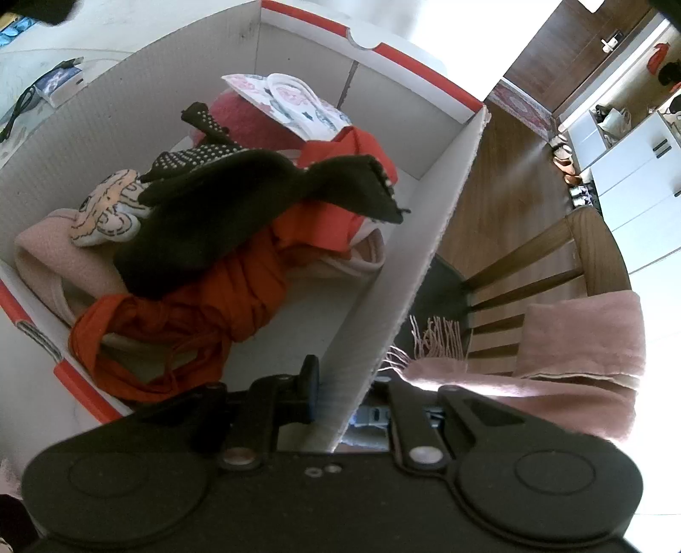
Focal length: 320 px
[request] the surface at <210, 310> or the surface at <108, 512> nearer to camera
Format: JSON
[reply] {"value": "surface at <108, 512>"}
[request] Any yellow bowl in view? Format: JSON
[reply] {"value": false}
